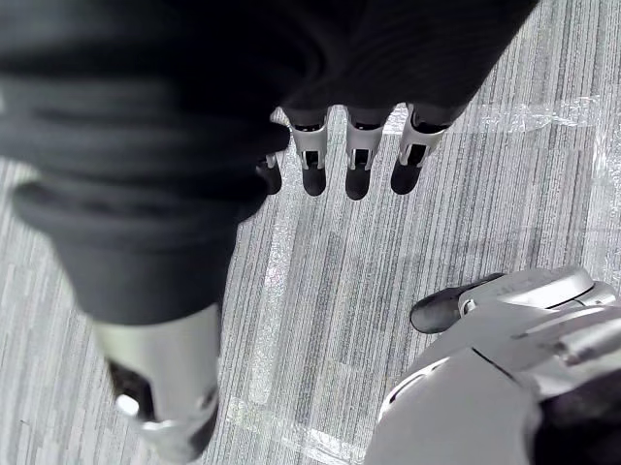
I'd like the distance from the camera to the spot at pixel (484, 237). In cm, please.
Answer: The camera is 52.6cm from the spot at pixel (484, 237).
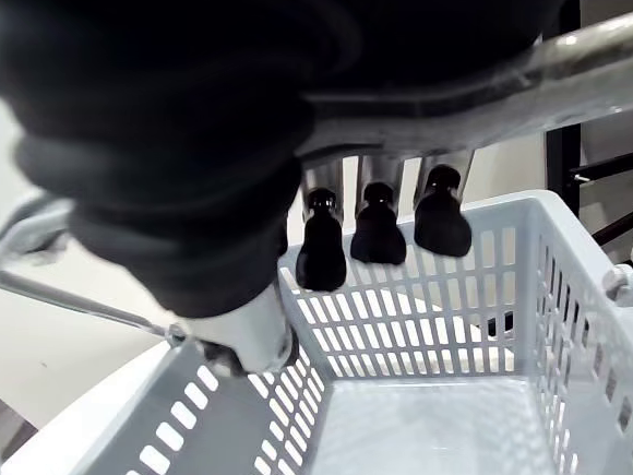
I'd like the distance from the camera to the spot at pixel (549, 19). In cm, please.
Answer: The camera is 6.9cm from the spot at pixel (549, 19).
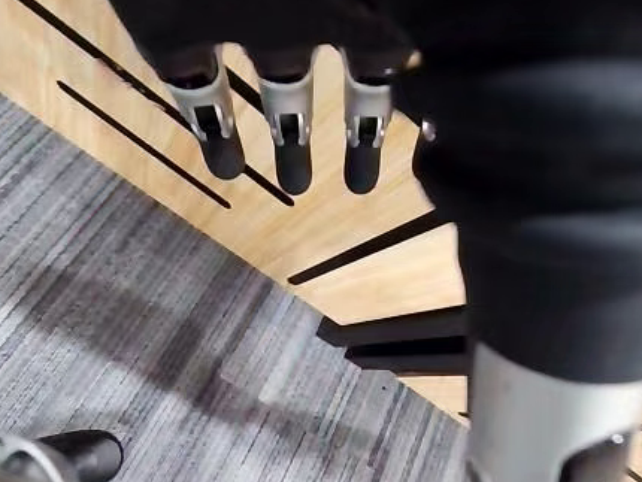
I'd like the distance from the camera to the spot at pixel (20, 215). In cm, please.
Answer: The camera is 64.8cm from the spot at pixel (20, 215).
